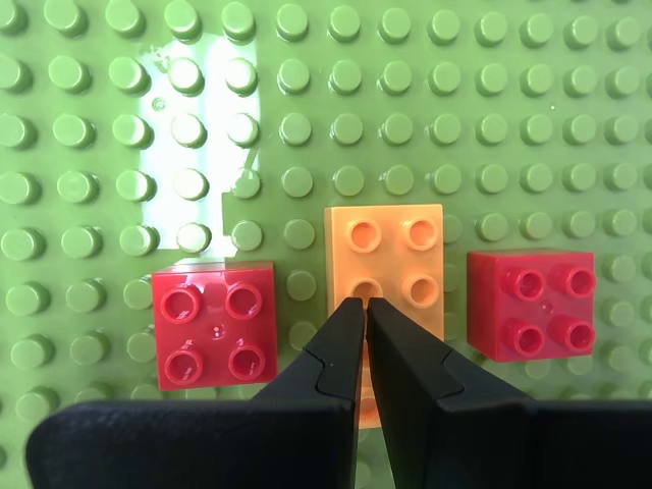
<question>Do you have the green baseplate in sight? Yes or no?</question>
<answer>yes</answer>
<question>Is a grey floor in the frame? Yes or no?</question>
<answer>no</answer>
